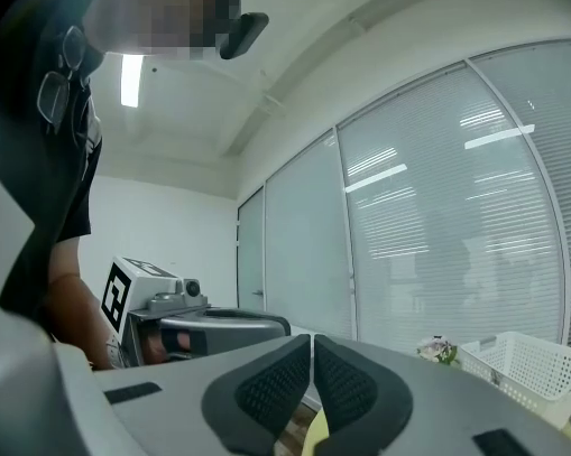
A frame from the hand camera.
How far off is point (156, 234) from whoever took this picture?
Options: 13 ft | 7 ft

7 ft

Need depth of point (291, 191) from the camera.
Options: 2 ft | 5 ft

5 ft

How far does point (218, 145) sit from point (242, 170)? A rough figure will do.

2 ft.

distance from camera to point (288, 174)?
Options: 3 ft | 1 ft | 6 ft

6 ft

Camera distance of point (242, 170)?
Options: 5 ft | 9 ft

9 ft

